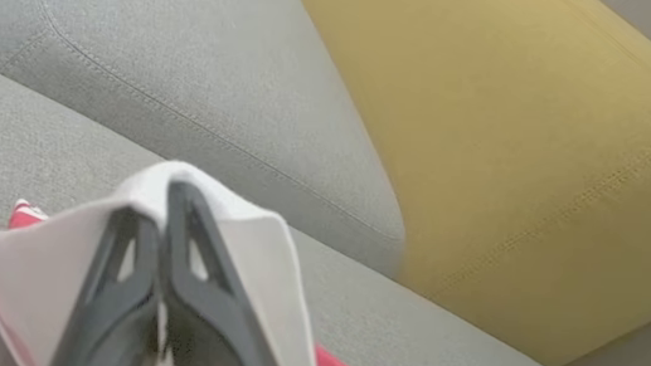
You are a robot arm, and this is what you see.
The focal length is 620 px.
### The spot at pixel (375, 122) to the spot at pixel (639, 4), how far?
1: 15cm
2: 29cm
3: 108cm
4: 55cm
4

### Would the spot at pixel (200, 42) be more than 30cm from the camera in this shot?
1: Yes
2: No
1

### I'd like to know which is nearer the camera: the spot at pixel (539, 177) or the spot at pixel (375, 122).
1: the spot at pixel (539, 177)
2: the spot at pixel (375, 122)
1

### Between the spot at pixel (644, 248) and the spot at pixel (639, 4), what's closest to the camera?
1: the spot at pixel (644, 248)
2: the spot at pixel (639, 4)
1

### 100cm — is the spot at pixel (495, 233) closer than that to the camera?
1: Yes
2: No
1

